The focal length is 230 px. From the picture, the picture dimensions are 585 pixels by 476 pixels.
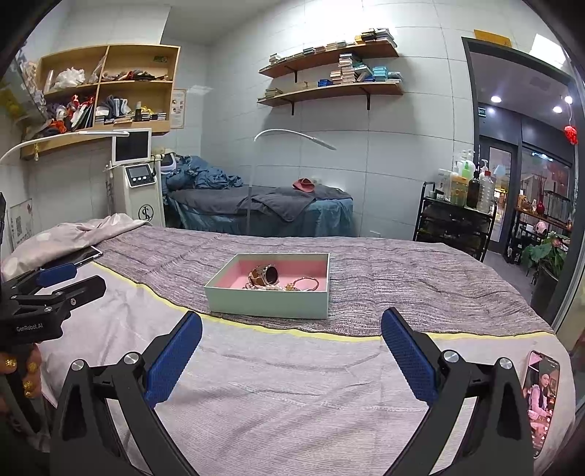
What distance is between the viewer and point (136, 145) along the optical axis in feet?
4.325

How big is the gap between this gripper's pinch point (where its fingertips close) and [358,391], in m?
0.143

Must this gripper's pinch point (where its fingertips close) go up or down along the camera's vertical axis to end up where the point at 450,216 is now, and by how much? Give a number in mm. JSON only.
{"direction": "up", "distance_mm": 161}

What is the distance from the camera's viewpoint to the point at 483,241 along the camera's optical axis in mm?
682

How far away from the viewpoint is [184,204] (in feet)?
5.621

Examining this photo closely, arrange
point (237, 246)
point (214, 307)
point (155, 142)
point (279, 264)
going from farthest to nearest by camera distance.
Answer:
1. point (155, 142)
2. point (237, 246)
3. point (279, 264)
4. point (214, 307)

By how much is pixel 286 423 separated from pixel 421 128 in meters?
1.541

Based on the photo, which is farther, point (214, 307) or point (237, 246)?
point (237, 246)

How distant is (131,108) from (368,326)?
220.8cm

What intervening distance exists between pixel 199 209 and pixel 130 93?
131.3 cm

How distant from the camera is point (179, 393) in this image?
0.616ft

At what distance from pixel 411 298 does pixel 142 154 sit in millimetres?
1938

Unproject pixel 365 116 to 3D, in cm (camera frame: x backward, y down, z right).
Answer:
(-131.5, -90.7, 50.6)

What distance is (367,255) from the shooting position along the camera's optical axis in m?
0.526

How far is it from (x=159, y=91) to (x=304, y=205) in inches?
70.06

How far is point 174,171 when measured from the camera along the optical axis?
6.255 ft

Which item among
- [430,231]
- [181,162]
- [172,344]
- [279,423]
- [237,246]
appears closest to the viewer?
[172,344]

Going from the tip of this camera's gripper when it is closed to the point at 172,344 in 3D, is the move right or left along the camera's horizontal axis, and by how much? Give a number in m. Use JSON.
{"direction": "left", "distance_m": 0.051}

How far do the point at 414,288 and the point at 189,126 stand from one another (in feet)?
10.424

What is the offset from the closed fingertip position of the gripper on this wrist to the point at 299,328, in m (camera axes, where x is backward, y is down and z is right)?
(-0.177, 0.080, 0.010)

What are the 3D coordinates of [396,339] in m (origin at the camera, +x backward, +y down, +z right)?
(-0.091, 0.044, 0.049)

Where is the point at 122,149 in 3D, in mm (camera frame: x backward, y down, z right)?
(-1217, -736, -1290)

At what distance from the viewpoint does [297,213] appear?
1085 millimetres

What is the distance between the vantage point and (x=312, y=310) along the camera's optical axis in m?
0.321

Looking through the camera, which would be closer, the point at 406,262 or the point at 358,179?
the point at 406,262

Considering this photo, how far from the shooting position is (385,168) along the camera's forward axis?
134.8 cm
